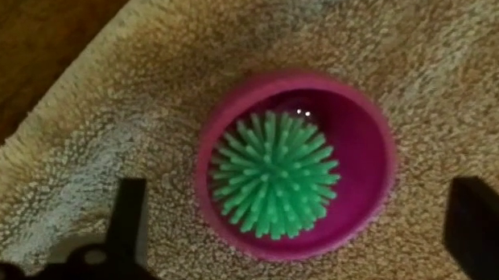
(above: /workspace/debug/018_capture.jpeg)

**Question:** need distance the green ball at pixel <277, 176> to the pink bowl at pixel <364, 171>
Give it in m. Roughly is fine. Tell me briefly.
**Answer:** It comes to 0.03 m.

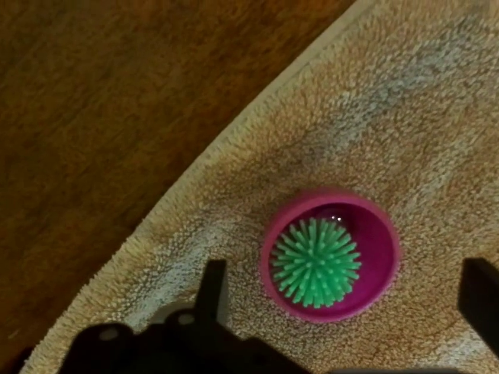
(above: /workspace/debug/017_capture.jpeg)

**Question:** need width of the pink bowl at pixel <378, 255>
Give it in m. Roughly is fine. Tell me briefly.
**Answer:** Best guess: 0.06 m.

